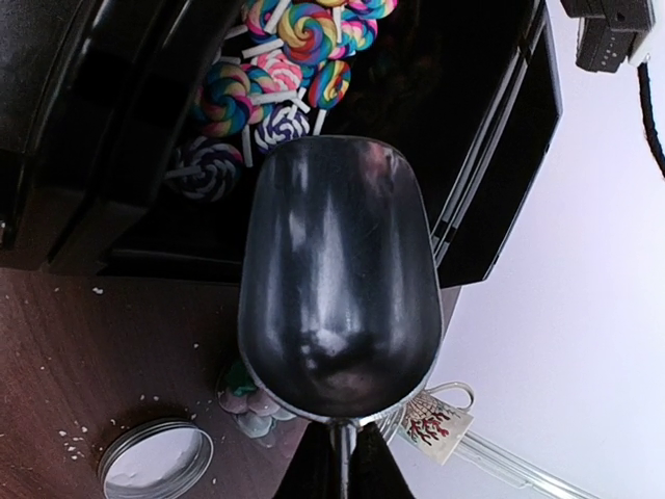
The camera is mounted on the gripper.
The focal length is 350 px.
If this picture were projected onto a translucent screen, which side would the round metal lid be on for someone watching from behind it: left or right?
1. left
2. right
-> 2.
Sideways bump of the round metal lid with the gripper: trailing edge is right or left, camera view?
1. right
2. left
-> 1.
